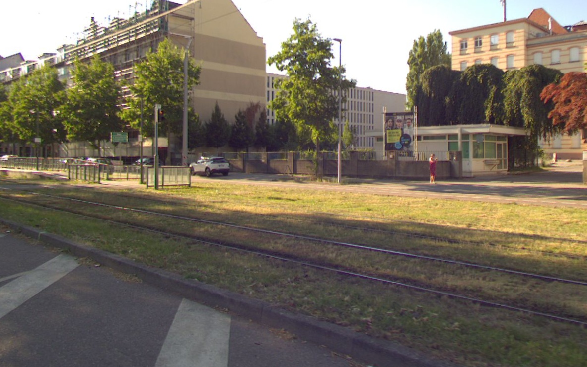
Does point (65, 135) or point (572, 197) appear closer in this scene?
point (572, 197)

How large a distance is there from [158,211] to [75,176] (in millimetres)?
17139

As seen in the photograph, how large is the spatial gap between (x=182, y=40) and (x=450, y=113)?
106ft

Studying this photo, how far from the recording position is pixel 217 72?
58158mm

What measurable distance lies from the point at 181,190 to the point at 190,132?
3250cm

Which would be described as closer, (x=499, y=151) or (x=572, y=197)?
(x=572, y=197)

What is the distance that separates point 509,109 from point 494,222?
25289mm

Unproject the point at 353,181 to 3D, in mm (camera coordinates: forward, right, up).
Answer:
(32225, 3921, 129)

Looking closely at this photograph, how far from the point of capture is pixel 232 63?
195ft

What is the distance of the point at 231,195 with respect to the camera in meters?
18.2

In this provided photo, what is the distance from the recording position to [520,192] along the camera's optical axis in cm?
2289

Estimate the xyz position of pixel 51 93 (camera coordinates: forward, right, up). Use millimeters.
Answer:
(55482, -26664, 9701)

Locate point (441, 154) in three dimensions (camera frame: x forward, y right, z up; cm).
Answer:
(3372, 1021, 197)

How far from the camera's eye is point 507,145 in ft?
118

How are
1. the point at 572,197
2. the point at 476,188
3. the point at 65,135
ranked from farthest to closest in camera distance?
the point at 65,135
the point at 476,188
the point at 572,197

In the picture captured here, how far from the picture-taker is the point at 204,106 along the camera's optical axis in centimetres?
5722

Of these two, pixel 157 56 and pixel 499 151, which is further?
pixel 157 56

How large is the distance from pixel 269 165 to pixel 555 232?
33215 mm

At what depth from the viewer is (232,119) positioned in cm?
5998

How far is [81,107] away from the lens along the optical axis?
55.1 meters

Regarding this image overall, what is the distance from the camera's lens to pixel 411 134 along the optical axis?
1289 inches

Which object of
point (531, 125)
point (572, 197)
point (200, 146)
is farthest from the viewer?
point (200, 146)

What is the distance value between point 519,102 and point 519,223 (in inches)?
999
